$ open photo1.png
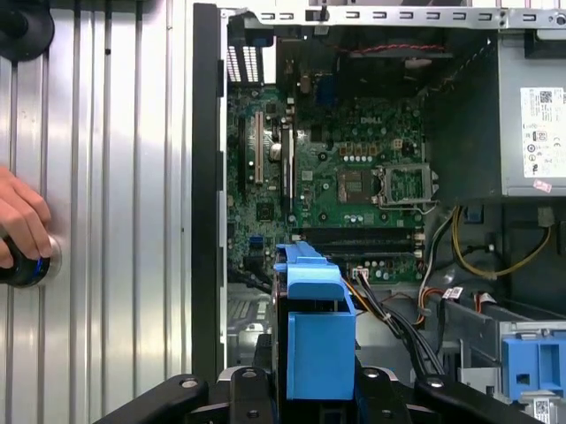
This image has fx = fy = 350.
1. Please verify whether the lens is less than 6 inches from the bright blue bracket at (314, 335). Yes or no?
yes
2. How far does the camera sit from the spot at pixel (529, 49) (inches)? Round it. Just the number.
12
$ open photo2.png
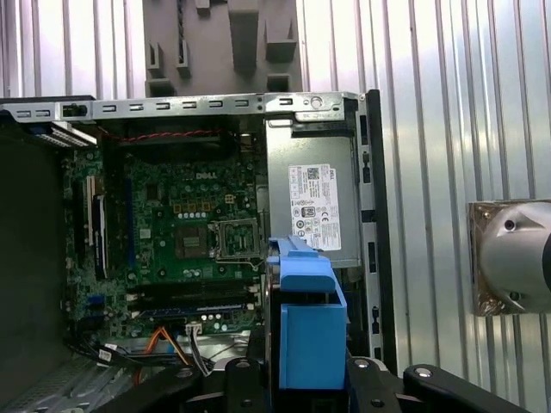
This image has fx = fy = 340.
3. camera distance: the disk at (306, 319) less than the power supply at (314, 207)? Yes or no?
yes
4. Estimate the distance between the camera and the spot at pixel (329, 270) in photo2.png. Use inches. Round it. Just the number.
5
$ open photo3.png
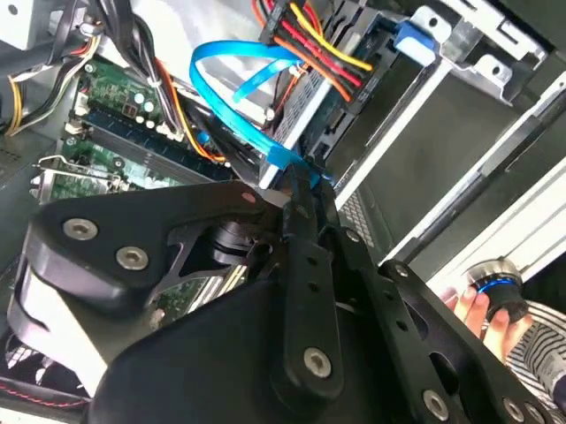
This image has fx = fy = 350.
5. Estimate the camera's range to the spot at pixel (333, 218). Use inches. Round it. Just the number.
5
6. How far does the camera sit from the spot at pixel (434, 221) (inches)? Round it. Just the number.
7
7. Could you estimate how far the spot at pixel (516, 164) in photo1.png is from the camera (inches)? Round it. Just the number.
12
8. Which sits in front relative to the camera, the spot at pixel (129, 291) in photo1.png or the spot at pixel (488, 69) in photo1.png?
spot at pixel (488, 69) in photo1.png
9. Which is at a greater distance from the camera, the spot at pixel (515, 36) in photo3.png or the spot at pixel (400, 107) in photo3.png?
spot at pixel (400, 107) in photo3.png
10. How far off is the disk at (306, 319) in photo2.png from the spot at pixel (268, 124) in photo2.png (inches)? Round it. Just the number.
9
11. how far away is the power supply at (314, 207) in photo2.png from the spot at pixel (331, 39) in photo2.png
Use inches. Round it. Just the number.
12
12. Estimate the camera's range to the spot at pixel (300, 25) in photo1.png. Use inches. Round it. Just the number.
11
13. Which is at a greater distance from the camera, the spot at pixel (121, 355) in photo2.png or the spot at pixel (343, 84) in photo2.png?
spot at pixel (343, 84) in photo2.png
